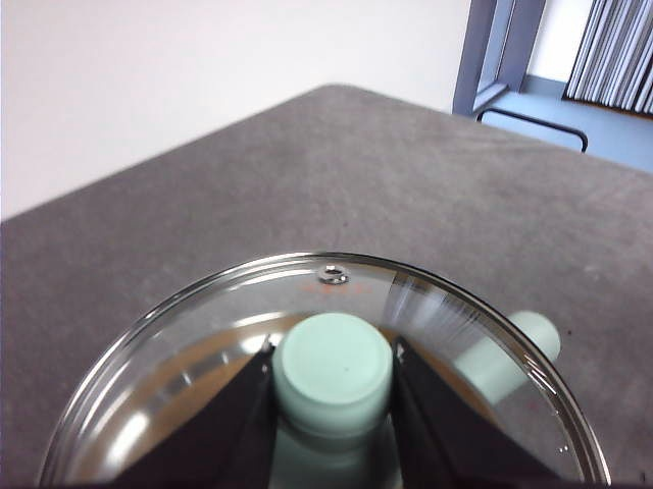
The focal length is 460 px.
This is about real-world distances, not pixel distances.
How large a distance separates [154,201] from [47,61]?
0.174 m

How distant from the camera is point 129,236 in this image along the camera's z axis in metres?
0.488

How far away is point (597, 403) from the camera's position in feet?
1.170

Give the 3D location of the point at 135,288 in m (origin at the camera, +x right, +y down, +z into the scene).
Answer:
(-0.184, 0.041, 0.430)

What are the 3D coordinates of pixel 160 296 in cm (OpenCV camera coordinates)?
(-15.8, 4.7, 42.3)

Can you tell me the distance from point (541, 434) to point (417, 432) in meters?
0.078

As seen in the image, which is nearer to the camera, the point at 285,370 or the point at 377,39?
the point at 285,370

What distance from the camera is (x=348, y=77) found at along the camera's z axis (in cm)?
91.5

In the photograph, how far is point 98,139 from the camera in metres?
0.555

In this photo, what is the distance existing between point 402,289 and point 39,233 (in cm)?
45.1

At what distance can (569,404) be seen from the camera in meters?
0.152

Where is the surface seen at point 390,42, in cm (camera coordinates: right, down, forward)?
(11.8, -43.0, 98.4)

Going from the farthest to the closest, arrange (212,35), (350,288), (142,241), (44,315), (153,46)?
(212,35), (153,46), (142,241), (44,315), (350,288)

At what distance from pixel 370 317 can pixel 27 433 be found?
0.281 meters

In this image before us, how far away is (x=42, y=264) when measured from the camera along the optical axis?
1.475 feet

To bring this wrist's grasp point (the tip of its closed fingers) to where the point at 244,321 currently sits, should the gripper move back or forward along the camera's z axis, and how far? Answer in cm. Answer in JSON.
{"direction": "forward", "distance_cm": 5.2}

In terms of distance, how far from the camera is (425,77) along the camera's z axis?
1.183 m

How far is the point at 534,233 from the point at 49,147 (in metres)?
0.548

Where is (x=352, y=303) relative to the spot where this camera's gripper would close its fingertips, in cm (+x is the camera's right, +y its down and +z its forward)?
(0.6, -0.7, 5.9)

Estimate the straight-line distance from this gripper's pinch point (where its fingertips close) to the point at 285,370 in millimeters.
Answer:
19

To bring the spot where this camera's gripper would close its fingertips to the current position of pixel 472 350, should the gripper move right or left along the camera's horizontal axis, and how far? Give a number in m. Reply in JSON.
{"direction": "right", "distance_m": 0.049}

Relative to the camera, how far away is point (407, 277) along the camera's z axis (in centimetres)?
19.0

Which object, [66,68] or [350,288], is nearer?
[350,288]

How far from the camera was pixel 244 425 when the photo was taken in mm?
85

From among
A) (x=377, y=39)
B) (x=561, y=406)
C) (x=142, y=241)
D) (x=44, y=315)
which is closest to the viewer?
(x=561, y=406)

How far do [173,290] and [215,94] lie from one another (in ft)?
1.165

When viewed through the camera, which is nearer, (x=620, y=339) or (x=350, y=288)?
(x=350, y=288)
